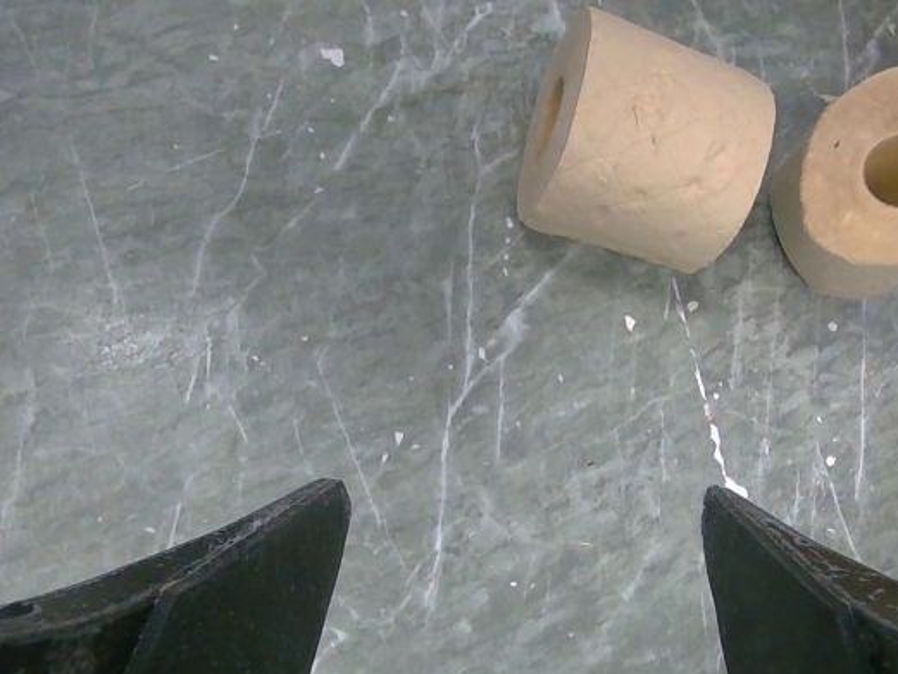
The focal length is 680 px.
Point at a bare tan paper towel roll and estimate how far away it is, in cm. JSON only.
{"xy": [648, 130], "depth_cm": 32.9}
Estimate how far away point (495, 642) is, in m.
0.366
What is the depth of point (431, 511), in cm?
36.5
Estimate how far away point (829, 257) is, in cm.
38.9
